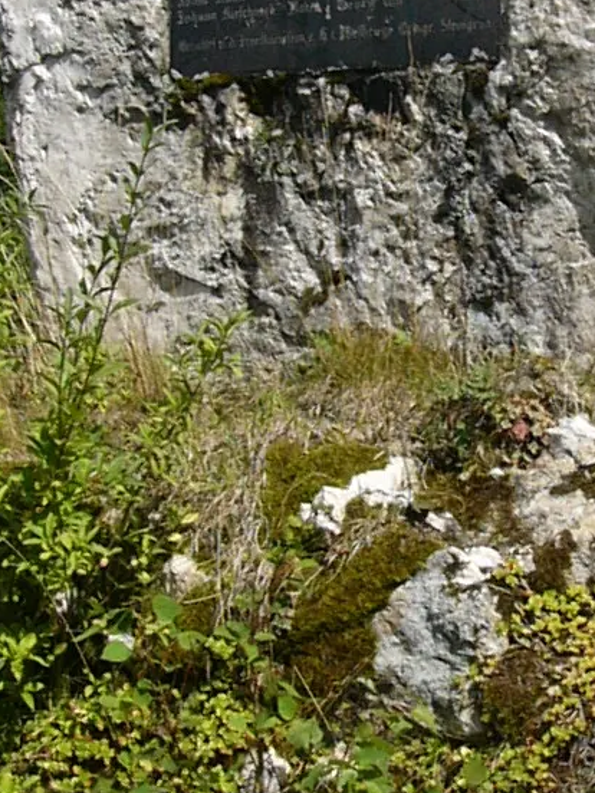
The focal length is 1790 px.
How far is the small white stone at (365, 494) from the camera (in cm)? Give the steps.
Endpoints: (301, 521), (417, 471)
True span ≈ 31.0 cm
Span in the image = √((417 - 301)² + (521 - 471)²) = 126 px
Depth = focal length · true span / span in the image = 1790 · 31.0 / 126 = 440.4 cm
